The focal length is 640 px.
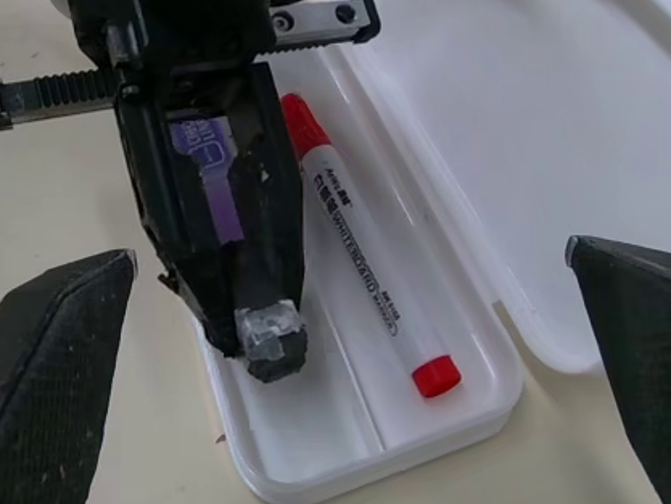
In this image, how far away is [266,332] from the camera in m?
0.153

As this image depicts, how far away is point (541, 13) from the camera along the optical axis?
0.204 metres

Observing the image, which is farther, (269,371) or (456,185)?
(456,185)

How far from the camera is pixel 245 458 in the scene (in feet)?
0.614

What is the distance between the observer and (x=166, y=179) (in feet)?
0.500

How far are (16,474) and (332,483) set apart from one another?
135 mm

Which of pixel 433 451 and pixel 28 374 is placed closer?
pixel 28 374

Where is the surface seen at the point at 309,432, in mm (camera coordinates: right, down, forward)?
(-8, 53, 192)

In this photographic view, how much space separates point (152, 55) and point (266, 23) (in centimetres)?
3.0

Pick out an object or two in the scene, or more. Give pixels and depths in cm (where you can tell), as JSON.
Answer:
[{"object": "tray", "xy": [325, 477], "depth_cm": 18.6}, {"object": "red marker", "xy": [359, 250], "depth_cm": 22.2}, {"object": "short purple marker", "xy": [208, 176]}]

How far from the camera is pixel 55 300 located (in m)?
0.075

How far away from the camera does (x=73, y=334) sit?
76mm

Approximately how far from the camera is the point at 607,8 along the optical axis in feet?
0.609

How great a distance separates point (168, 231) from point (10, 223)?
0.348ft

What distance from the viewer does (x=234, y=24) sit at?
0.150m

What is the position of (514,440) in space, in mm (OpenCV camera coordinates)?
(52, 55, 196)

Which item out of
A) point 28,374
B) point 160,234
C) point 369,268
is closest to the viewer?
point 28,374

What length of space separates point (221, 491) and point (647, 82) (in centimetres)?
16.6
